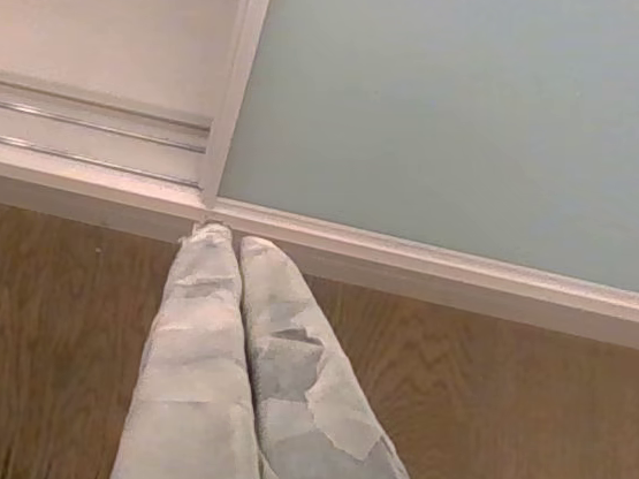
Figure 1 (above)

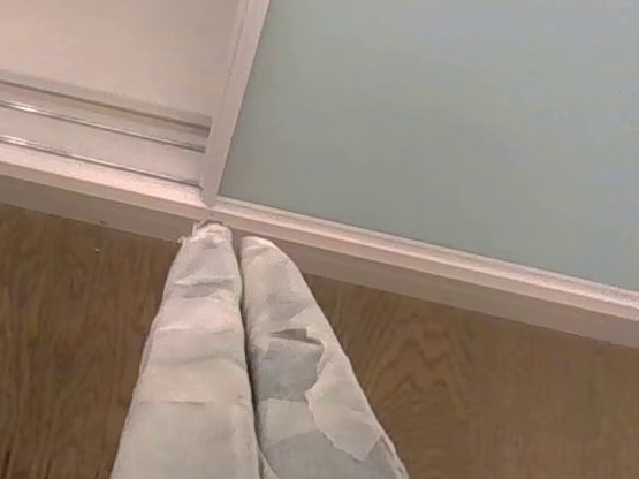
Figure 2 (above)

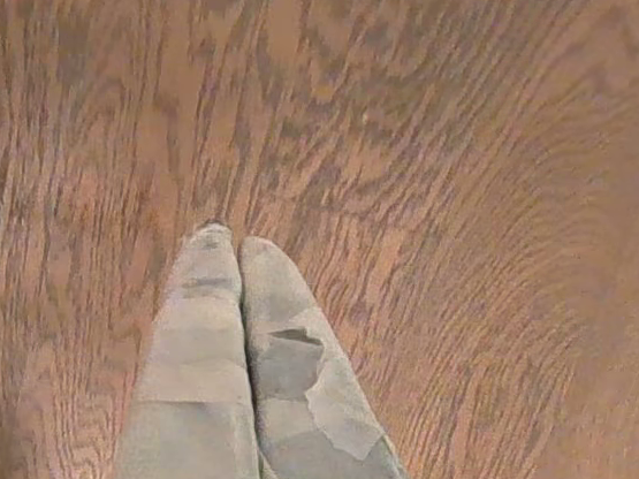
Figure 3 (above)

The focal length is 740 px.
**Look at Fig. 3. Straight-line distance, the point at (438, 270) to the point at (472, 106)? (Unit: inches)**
4.2

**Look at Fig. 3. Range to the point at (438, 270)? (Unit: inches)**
20.8

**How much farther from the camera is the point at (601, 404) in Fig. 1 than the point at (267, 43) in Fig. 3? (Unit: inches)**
12.6

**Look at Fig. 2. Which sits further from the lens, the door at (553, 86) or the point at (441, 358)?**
point at (441, 358)

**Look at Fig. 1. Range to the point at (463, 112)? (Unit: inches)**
22.1

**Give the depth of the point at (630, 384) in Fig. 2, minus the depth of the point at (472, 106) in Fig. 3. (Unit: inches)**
11.9

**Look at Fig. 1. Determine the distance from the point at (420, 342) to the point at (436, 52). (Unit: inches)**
13.2

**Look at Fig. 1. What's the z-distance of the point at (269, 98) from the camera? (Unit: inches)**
22.0

